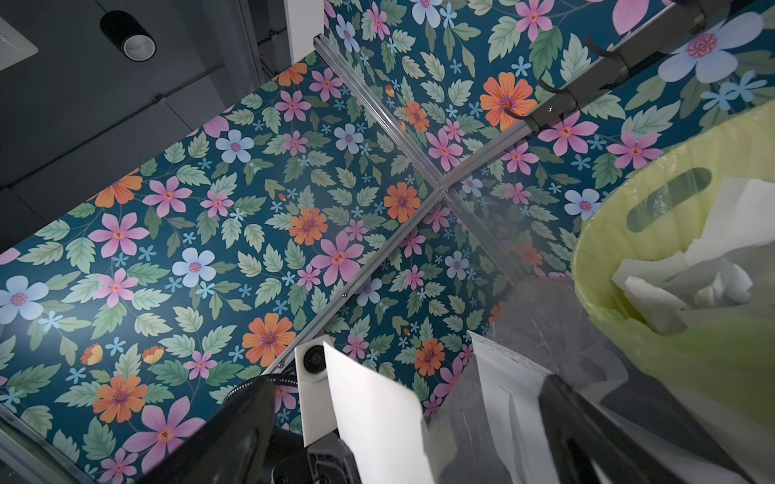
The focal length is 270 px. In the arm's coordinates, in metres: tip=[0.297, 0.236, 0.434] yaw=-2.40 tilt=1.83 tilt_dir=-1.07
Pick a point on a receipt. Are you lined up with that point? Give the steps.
Receipt: pixel (376, 409)
Spot straight below the gripper: (412, 402)
Gap right in the image: about -0.021 m
Gap up in the image: about 0.016 m, ignoring height (the point only appears below the landing spot because of the viewpoint)
Image right, in the arm's axes = (cos(yaw), sin(yaw)) = (cos(-2.40), sin(-2.40)) = (-0.737, -0.675)
Image up, in the arm's axes = (-sin(yaw), cos(yaw)) = (0.675, -0.737)
Move = gap right * image right + gap up * image up = -0.021 * (-0.737, -0.675) + 0.016 * (0.675, -0.737) = (0.026, 0.002) m
New position = tip + move = (0.297, 0.236) + (0.026, 0.002) = (0.323, 0.238) m
Length of the move = sqrt(0.026^2 + 0.002^2) = 0.026 m
Lined up (within 0.02 m)? 0.026 >= 0.02, so no
